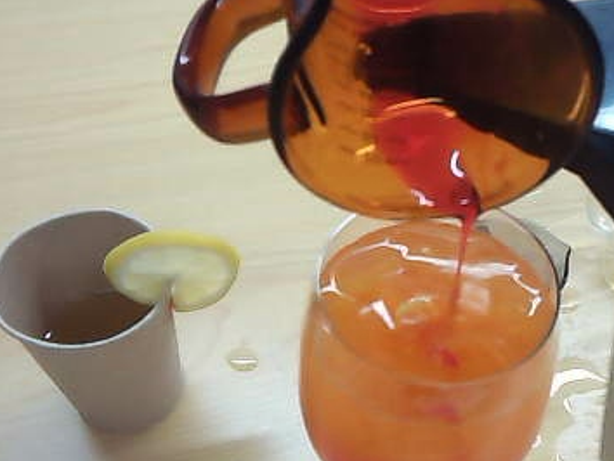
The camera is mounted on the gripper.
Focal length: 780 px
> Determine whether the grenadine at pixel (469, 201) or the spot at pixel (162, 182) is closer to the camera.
The grenadine at pixel (469, 201).
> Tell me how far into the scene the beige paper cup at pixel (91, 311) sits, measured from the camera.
15.7 inches.
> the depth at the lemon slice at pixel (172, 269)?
13.2 inches.
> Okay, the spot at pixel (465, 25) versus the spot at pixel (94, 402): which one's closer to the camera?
The spot at pixel (465, 25).
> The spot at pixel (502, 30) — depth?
5.3 inches.
